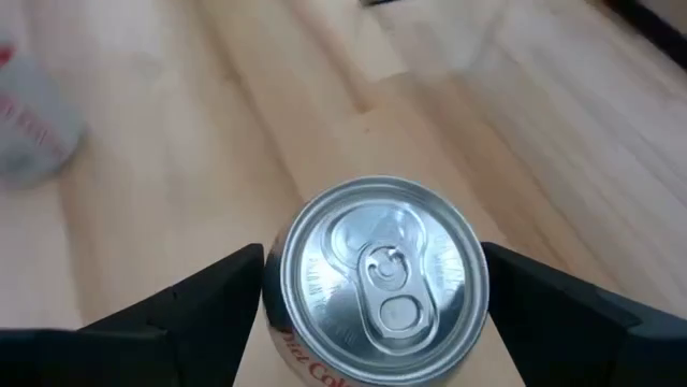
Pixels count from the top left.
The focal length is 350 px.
- What's the distance to the spot at (x=556, y=91) from the camera position?
1: 0.18 m 2: 0.30 m
- 2: 0.30 m
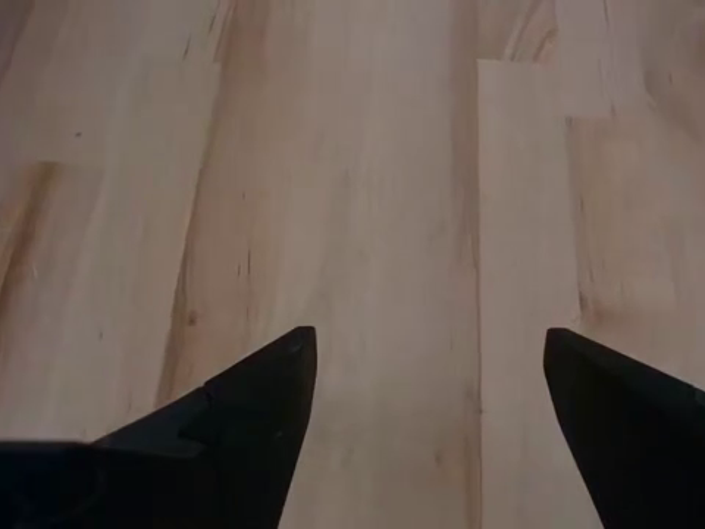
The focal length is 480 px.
- What's the distance to the spot at (x=35, y=207) from the camera position?
1: 0.06 m 2: 0.03 m 3: 0.12 m 4: 0.24 m
- 4: 0.24 m
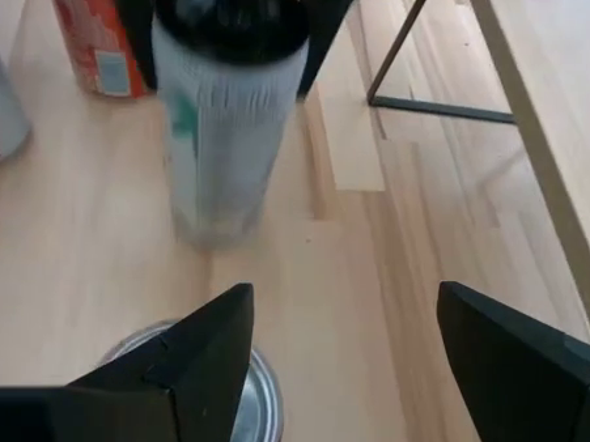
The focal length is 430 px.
- What's the distance to the spot at (x=501, y=275) from the camera position?
1: 0.32 m 2: 0.11 m 3: 0.19 m
- 1: 0.32 m
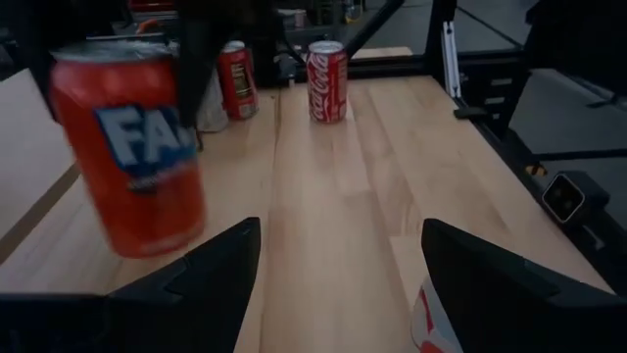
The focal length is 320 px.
- What's the distance to the spot at (x=54, y=192) from the camera position?
1: 2.02 m 2: 0.23 m 3: 0.47 m 4: 0.98 m
- 2: 0.23 m
